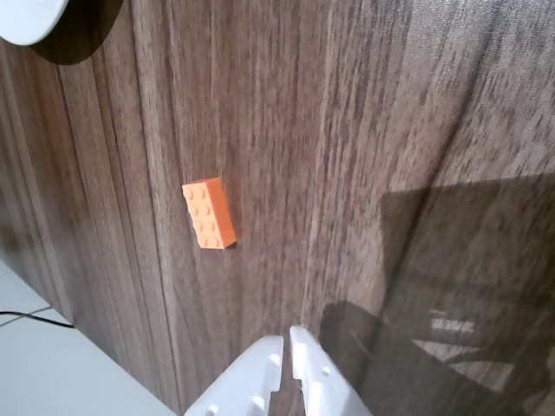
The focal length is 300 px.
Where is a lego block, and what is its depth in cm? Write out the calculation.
Position in the image: (209, 211)
Edge pixels: (200, 180), (218, 248)
Apparent size = sqrt((218 - 200)**2 + (248 - 180)**2) = 70 px
Real size ~ 3.4 cm
Distance from the camera = focal length * real size / apparent size = 300 * 3.4 / 70 = 14.6 cm
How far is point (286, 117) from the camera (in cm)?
11.8
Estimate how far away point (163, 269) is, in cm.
20.8
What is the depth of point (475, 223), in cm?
9.2
